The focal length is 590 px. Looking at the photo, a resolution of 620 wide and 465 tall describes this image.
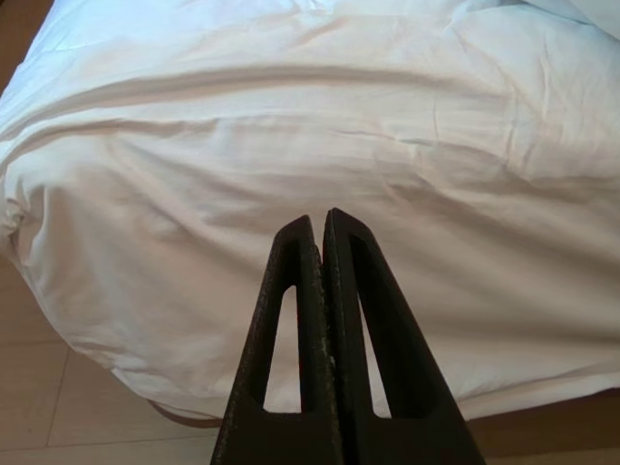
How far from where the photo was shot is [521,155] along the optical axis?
42.7 cm

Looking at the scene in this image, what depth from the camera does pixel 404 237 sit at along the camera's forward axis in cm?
45.2

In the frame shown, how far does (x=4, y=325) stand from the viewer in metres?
1.004

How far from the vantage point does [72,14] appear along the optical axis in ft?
1.875

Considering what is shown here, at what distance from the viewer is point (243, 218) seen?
0.441m

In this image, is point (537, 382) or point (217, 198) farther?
point (537, 382)

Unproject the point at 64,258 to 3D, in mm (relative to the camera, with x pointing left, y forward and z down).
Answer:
(196, 459, 21)

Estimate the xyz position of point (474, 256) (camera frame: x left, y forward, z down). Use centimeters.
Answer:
(-12.6, 46.5, 1.8)

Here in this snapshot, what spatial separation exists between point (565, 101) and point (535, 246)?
108mm

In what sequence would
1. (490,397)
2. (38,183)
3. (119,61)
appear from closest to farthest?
(38,183) → (119,61) → (490,397)

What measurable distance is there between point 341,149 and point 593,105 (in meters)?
0.182

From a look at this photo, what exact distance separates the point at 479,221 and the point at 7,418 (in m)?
0.791

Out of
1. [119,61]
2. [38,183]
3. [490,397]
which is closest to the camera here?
[38,183]

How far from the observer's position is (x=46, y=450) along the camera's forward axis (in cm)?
83.5

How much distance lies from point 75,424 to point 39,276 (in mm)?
484

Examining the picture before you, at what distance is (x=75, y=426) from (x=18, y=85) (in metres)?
0.576

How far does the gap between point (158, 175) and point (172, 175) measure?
0.037 ft

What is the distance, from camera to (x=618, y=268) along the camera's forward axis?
48.2 centimetres

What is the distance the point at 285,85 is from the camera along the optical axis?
44.4cm

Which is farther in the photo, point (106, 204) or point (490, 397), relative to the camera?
point (490, 397)

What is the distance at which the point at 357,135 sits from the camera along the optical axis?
0.429 m

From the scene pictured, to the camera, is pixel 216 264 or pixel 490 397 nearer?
pixel 216 264

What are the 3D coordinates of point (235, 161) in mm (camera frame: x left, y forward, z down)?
(55, 430, -51)
